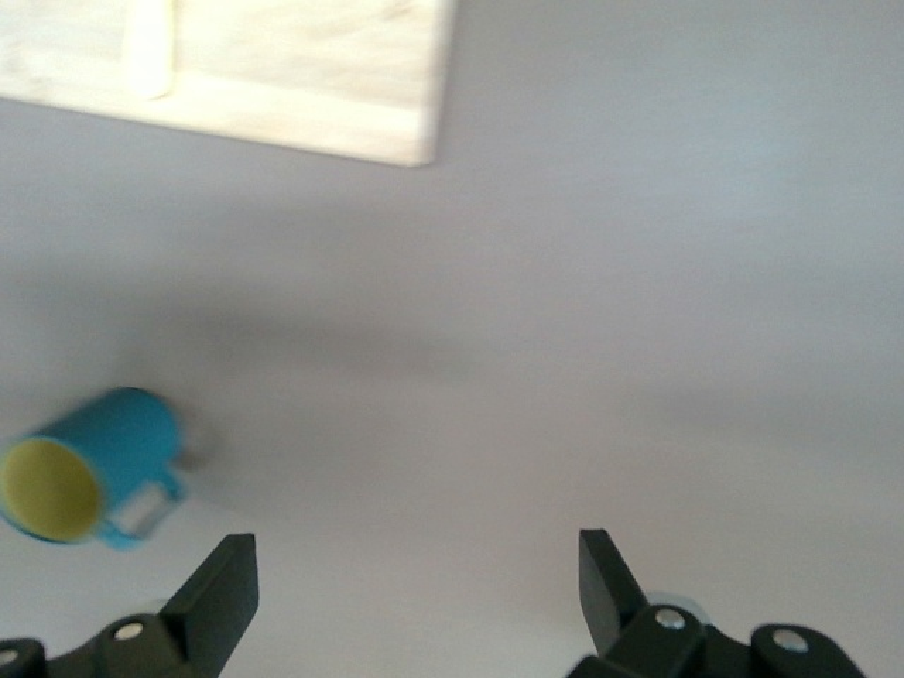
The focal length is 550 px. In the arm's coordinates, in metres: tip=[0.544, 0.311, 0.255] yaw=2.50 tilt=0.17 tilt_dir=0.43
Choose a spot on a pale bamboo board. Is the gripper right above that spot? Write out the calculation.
Pale bamboo board: pixel (328, 76)
Where the gripper would land: (464, 332)
Gap right in the picture ≈ -0.089 m
Gap up in the picture ≈ 0.177 m
Picture right, in the arm's axes = (cos(yaw), sin(yaw)) = (cos(2.50), sin(2.50)) = (-0.801, 0.598)
Picture up, in the arm's axes = (-sin(yaw), cos(yaw)) = (-0.598, -0.801)
Move = gap right × picture right + gap up × picture up = -0.089 × (-0.801, 0.598) + 0.177 × (-0.598, -0.801) = (-0.035, -0.195) m
New position = tip + move = (0.544, 0.311) + (-0.035, -0.195) = (0.509, 0.116) m
Distance to move = √((-0.035)² + (-0.195)²) = 0.198 m
Lined up (within 0.02 m)? 0.198 ≥ 0.02, so no
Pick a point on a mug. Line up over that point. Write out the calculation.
Mug: pixel (71, 473)
Where the gripper would land: (464, 332)
Gap right in the picture ≈ -0.283 m
Gap up in the picture ≈ -0.093 m
Picture right, in the arm's axes = (cos(yaw), sin(yaw)) = (cos(2.50), sin(2.50)) = (-0.801, 0.598)
Picture up, in the arm's axes = (-sin(yaw), cos(yaw)) = (-0.598, -0.801)
Move = gap right × picture right + gap up × picture up = -0.283 × (-0.801, 0.598) + (-0.093) × (-0.598, -0.801) = (0.282, -0.095) m
New position = tip + move = (0.544, 0.311) + (0.282, -0.095) = (0.826, 0.216) m
Distance to move = √(0.282² + (-0.095)²) = 0.298 m
Lined up before the move (within 0.02 m)? 0.298 ≥ 0.02, so no
